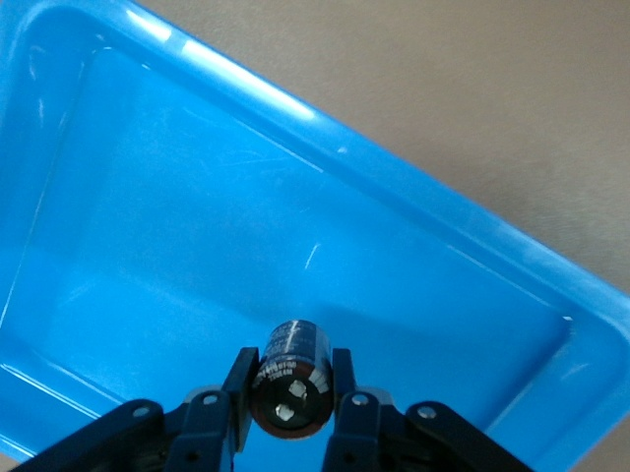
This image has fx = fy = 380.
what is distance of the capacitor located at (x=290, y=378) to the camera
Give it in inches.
5.2 inches
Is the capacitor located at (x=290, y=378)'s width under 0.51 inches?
no
